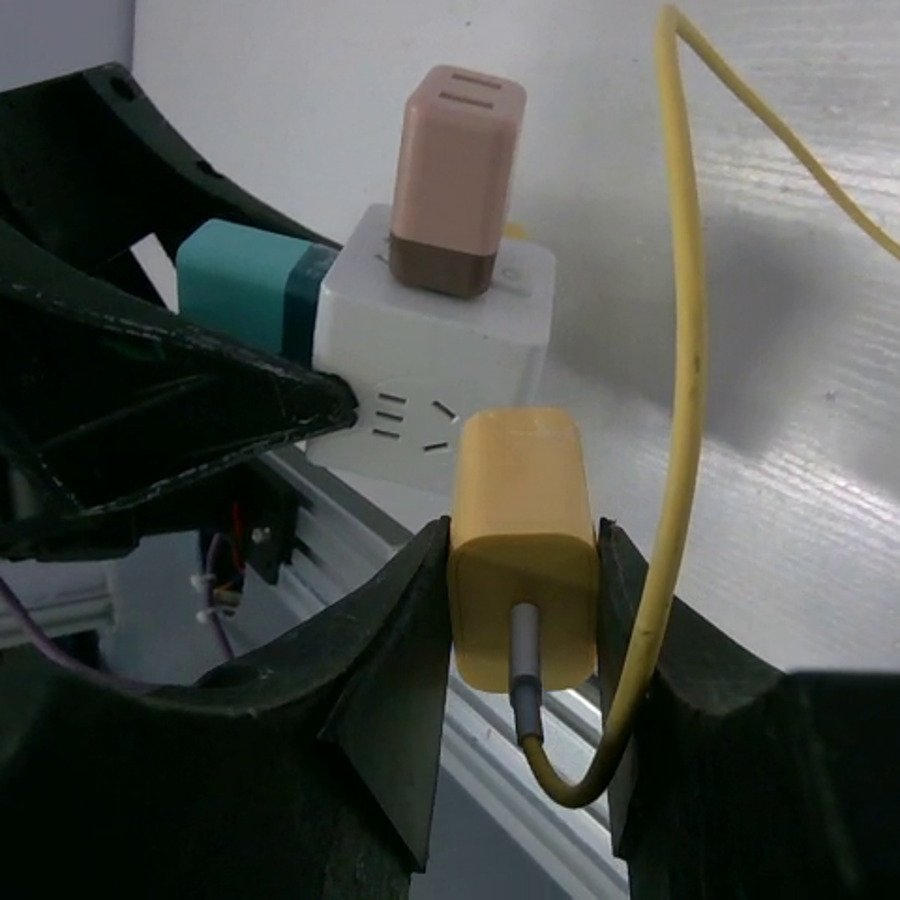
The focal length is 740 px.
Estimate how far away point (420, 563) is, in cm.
11.6
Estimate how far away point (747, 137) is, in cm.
24.4
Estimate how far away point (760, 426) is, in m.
0.247
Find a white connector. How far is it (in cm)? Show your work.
Position in the image: (428, 360)
Opposite edges: (315, 325), (537, 381)
Apparent span = √((537 - 315)² + (381 - 325)²) = 229 px
Actual span ≈ 5.9 cm
Distance = focal length · actual span / apparent span = 740 · 5.9 / 229 = 19.1 cm
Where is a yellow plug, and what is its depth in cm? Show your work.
Position in the image: (524, 539)
Opposite edges: (452, 550), (595, 550)
Apparent span = 595 - 452 = 143 px
Actual span ≈ 2.4 cm
Distance = focal length · actual span / apparent span = 740 · 2.4 / 143 = 12.4 cm
